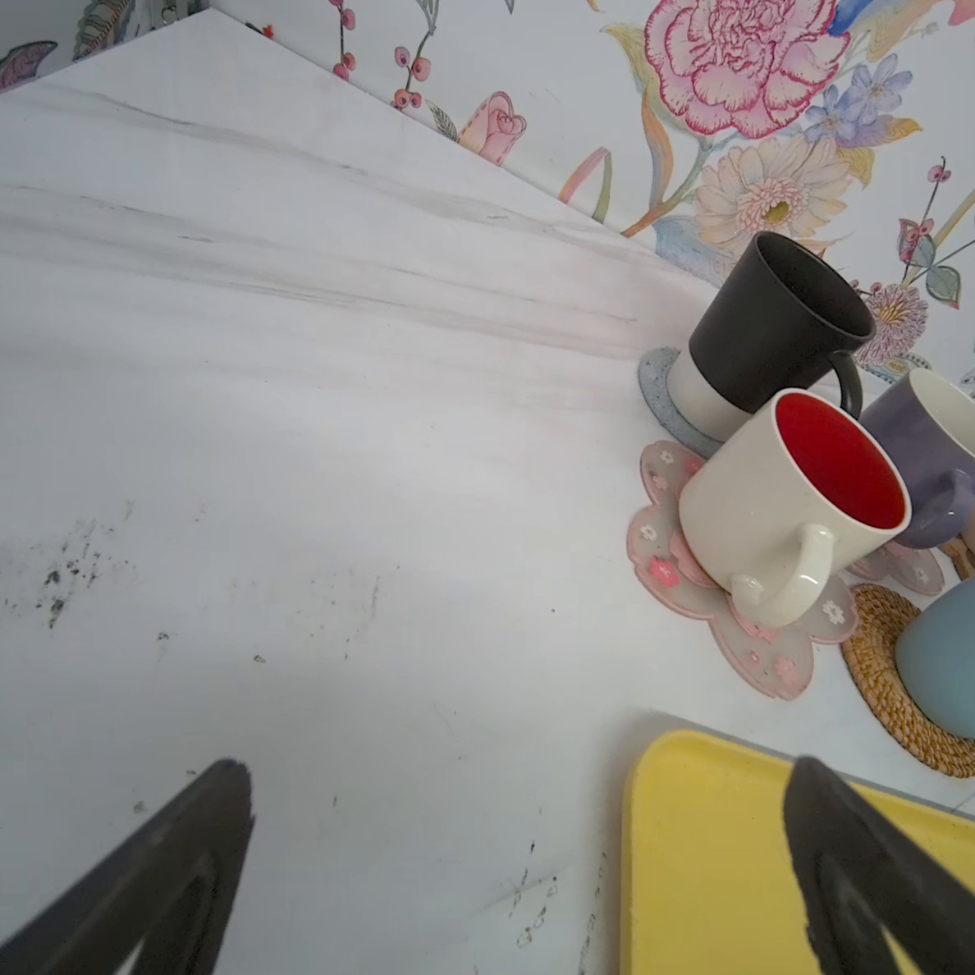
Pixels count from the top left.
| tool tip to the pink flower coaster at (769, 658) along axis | 16.0 centimetres |
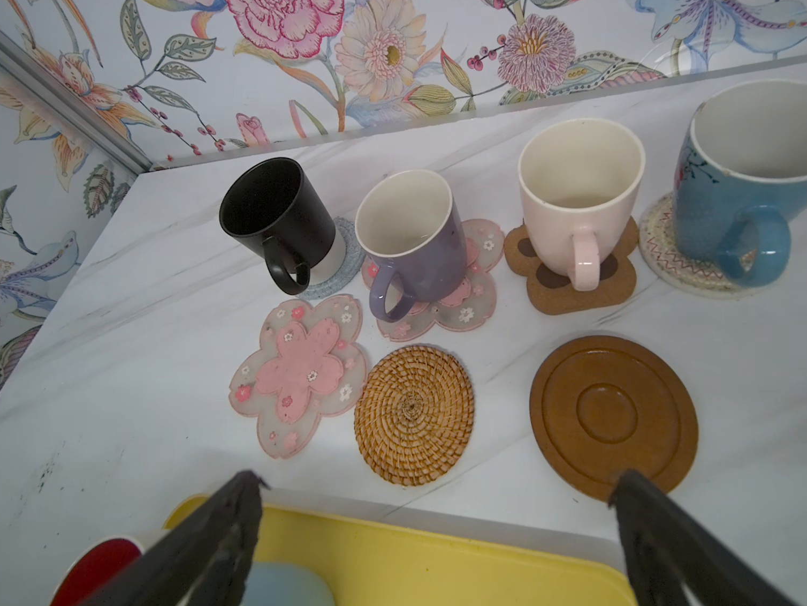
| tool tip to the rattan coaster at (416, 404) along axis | 17.0 centimetres |
